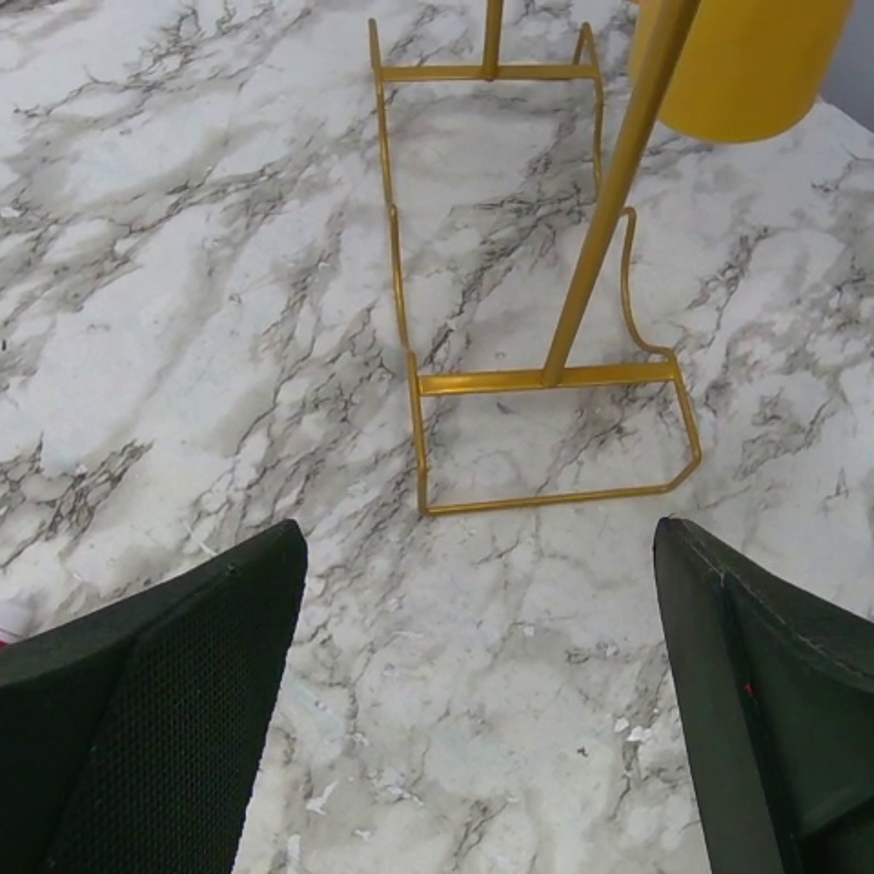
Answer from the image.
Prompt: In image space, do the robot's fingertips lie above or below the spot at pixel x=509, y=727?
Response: above

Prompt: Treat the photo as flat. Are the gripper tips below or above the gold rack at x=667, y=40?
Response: below

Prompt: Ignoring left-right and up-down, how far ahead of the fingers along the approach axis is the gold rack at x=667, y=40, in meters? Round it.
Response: 0.13 meters

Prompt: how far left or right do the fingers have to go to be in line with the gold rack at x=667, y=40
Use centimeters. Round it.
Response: 5 centimeters to the right

